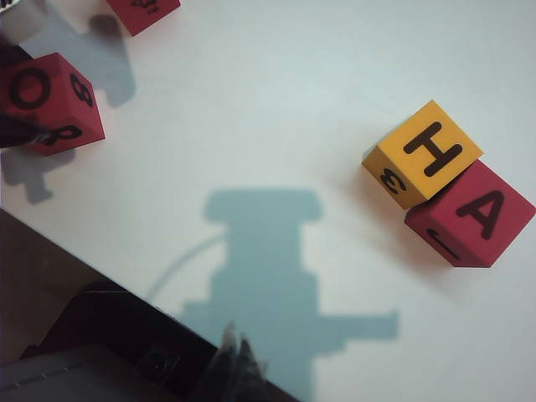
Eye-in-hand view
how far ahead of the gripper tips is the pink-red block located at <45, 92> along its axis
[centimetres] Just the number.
19.9
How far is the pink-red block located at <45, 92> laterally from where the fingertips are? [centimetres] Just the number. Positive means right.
-15.3
